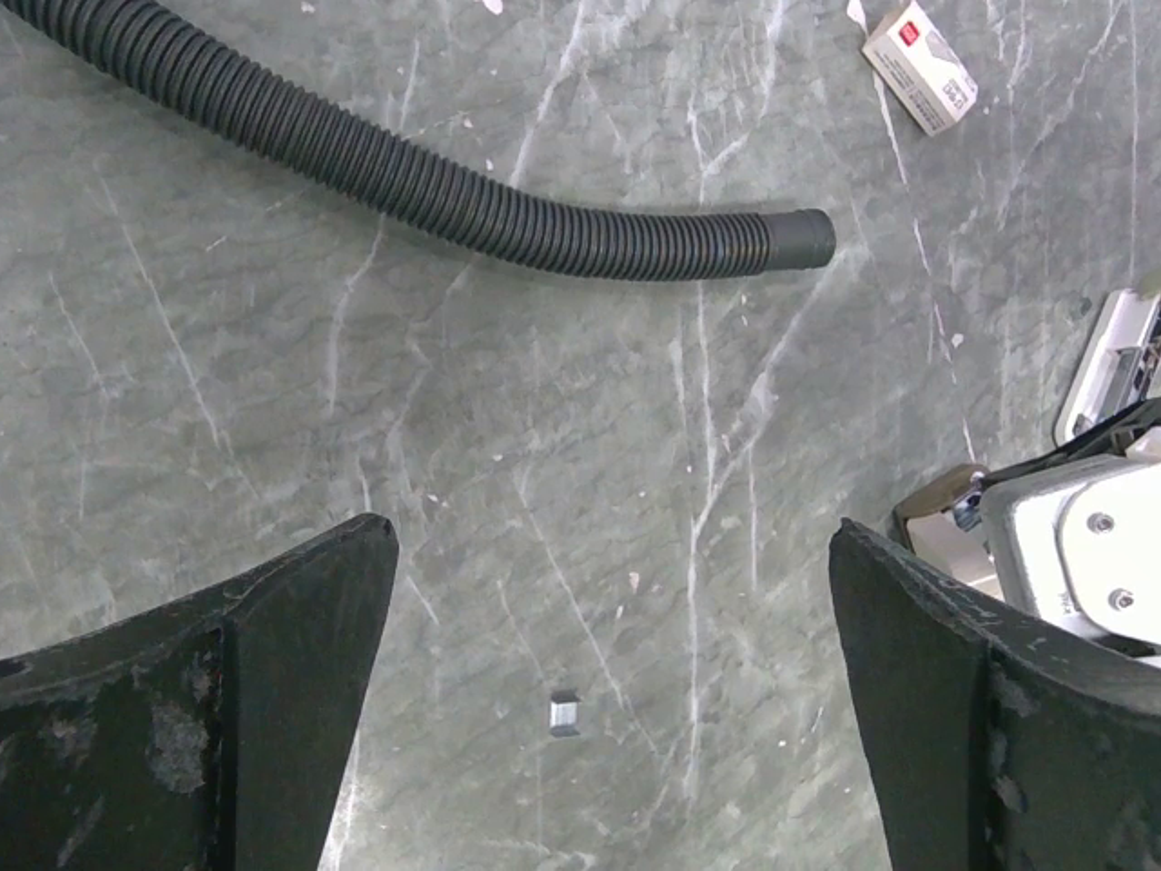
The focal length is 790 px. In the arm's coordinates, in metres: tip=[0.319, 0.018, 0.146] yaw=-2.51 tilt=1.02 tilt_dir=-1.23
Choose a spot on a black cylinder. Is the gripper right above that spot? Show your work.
Black cylinder: at (592, 244)
Going straight down, the gripper lands at: (453, 513)
Gap right in the picture ≈ 0.040 m
Gap up in the picture ≈ 0.094 m
Picture right, in the arm's axes = (cos(yaw), sin(yaw)) = (cos(-2.51), sin(-2.51)) = (-0.807, -0.590)
Picture up, in the arm's axes = (-sin(yaw), cos(yaw)) = (0.590, -0.807)
Move = gap right × picture right + gap up × picture up = 0.040 × (-0.807, -0.590) + 0.094 × (0.590, -0.807) = (0.023, -0.099) m
Target = tip + move = (0.319, 0.018) + (0.023, -0.099) = (0.342, -0.081) m
Distance to move = √(0.023² + (-0.099)²) = 0.102 m
Lined up (within 0.02 m)? 0.102 ≥ 0.02, so no
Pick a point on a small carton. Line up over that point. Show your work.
Small carton: at (917, 64)
Going straight down, the gripper lands at: (453, 513)
Gap right in the picture ≈ 0.198 m
Gap up in the picture ≈ 0.202 m
Picture right, in the arm's axes = (cos(yaw), sin(yaw)) = (cos(-2.51), sin(-2.51)) = (-0.807, -0.590)
Picture up, in the arm's axes = (-sin(yaw), cos(yaw)) = (0.590, -0.807)
Move = gap right × picture right + gap up × picture up = 0.198 × (-0.807, -0.590) + 0.202 × (0.590, -0.807) = (-0.041, -0.280) m
Target = tip + move = (0.319, 0.018) + (-0.041, -0.280) = (0.278, -0.262) m
Distance to move = √((-0.041)² + (-0.280)²) = 0.283 m
Lined up to begin with (within 0.02 m)? 0.283 ≥ 0.02, so no
